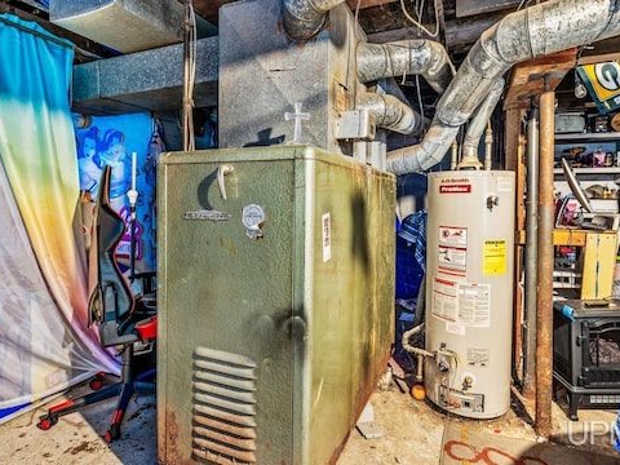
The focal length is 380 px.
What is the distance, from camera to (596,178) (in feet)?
12.8

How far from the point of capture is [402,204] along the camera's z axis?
4.17m

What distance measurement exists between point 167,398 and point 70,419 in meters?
1.32

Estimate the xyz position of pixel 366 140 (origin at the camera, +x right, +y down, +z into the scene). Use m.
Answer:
(0.33, -0.53, 2.16)

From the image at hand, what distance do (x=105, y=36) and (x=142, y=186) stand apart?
48.0 inches

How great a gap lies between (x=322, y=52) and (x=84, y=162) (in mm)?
2229

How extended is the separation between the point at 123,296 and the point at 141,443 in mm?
856

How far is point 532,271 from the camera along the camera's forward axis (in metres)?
2.36

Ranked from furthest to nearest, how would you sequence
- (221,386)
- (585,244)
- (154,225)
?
(154,225), (585,244), (221,386)

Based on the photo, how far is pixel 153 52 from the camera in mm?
2656

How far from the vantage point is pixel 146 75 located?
2.66 meters

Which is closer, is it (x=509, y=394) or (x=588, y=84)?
(x=509, y=394)

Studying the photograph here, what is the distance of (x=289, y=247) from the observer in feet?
4.36

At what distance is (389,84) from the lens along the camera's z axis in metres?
2.94

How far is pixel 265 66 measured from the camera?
7.19 feet

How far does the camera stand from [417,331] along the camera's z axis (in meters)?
2.69

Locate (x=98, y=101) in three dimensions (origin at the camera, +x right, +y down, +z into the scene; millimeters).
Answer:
(-1586, -991, 2947)

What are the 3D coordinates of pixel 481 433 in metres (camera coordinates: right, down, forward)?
(1.02, 1.19, 2.16)

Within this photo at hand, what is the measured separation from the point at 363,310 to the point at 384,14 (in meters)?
1.96

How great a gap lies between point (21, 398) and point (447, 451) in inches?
104

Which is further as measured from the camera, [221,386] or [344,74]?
[344,74]

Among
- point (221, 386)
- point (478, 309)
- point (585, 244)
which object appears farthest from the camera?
point (585, 244)

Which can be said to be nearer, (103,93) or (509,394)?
(509,394)
